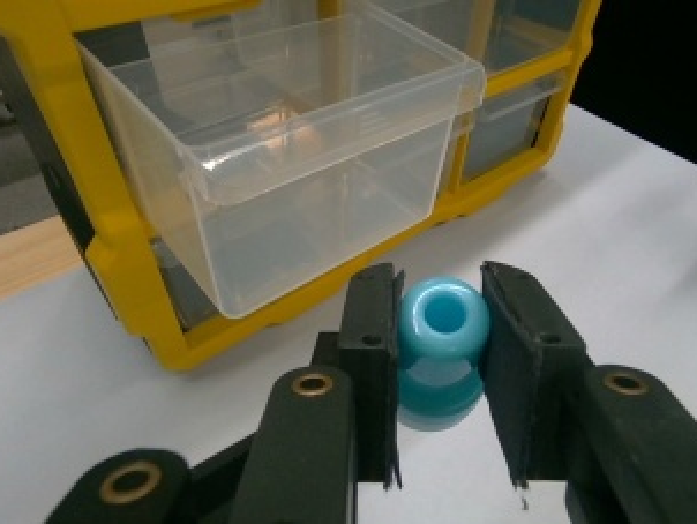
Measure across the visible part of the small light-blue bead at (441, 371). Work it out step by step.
Actual size ~ 2.9 cm
Edges: (439, 428), (446, 278)
Size in pixels = sqrt((446 - 439)**2 + (428 - 278)**2) = 150 px
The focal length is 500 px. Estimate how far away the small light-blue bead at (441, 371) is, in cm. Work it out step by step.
Distance = focal length * actual size / size in pixels = 500 * 2.9 / 150 = 9.7 cm
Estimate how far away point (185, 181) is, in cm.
14.8
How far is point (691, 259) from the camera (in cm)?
41.7
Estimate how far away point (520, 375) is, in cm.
7.9
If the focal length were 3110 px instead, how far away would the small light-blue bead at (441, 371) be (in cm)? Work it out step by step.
Distance = focal length * actual size / size in pixels = 3110 * 2.9 / 150 = 60.1 cm
